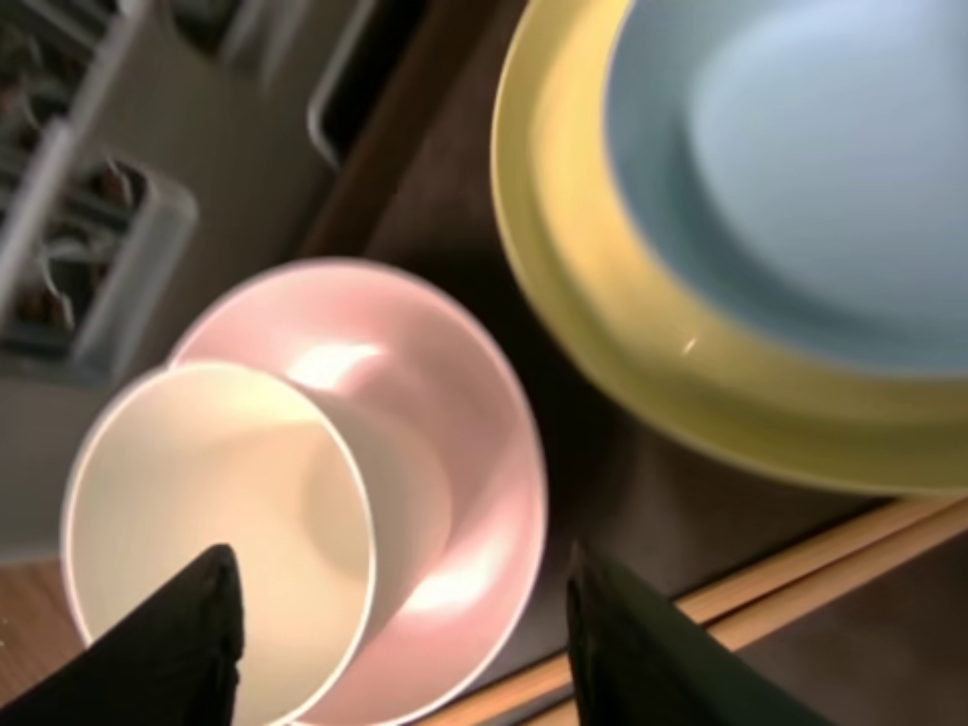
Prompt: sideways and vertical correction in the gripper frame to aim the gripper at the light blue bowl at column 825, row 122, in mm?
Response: right: 116 millimetres, up: 57 millimetres

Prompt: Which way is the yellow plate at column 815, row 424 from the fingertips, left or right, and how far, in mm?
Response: right: 107 millimetres

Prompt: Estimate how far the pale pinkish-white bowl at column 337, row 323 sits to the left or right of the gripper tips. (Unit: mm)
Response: left: 17 millimetres

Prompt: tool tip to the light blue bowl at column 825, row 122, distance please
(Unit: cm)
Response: ~17.2 centimetres

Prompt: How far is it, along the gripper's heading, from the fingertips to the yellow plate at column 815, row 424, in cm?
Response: ~7.2 centimetres

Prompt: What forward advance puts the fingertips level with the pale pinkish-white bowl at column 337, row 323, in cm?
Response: ~11.0 centimetres

